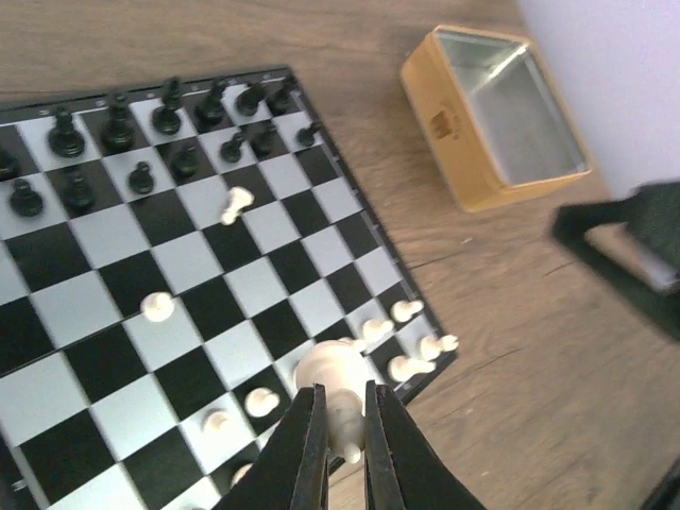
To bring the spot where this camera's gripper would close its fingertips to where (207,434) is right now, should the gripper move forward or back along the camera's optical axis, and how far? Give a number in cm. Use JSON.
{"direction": "forward", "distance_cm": 13.4}

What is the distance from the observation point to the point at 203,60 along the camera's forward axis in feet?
1.080

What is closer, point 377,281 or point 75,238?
point 75,238

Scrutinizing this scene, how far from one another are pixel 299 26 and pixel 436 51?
13.5cm

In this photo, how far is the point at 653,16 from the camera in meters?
0.567

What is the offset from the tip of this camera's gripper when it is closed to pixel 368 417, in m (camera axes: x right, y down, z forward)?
(0.004, -0.004, -0.015)

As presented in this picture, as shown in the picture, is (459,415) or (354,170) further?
(354,170)

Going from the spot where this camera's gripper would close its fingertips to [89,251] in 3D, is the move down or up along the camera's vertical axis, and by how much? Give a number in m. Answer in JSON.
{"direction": "up", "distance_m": 0.039}

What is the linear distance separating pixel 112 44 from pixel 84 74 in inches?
1.39

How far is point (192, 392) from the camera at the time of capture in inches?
9.15

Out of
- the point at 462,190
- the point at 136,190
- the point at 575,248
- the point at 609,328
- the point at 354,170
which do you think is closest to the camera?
the point at 575,248

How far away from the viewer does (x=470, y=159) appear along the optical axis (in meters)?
0.396

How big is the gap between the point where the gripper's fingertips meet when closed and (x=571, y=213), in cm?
12.8

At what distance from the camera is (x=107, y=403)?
0.693 feet

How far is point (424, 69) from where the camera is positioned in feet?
1.374

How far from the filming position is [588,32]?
0.632 m

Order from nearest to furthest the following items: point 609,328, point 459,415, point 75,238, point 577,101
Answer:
point 75,238 < point 459,415 < point 609,328 < point 577,101

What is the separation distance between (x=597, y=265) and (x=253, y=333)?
19.0cm

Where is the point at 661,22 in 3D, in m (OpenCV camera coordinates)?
(0.431, -0.321, 0.562)

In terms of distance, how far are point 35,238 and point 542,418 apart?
0.420 metres

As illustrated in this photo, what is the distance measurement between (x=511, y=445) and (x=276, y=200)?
0.287 m

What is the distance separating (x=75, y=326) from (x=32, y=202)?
2.76 inches

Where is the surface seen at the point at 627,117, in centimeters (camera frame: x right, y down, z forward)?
(42.1, -21.0, 61.2)

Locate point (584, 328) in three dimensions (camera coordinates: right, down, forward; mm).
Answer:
(272, 79, 467)

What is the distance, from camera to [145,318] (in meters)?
0.233

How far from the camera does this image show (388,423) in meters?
0.072
